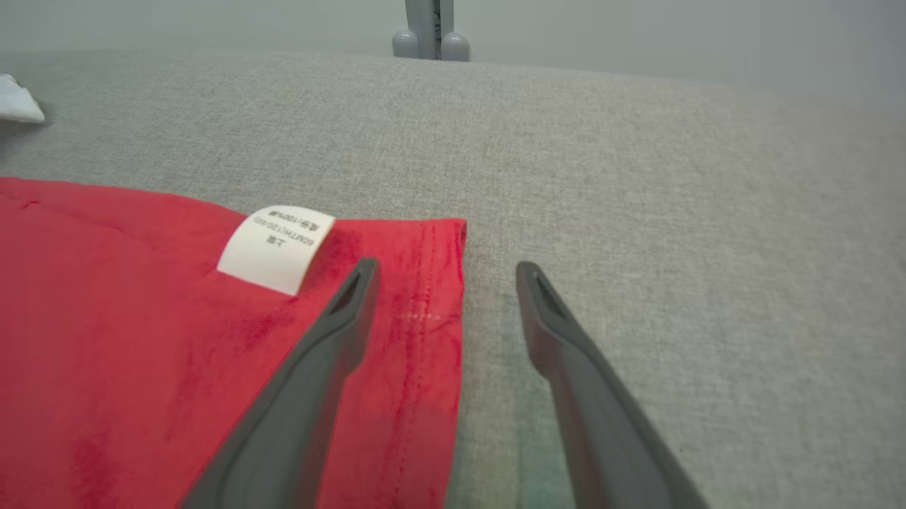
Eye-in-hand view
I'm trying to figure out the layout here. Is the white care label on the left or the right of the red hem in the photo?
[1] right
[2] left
2

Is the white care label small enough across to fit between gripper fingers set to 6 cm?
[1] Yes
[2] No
1

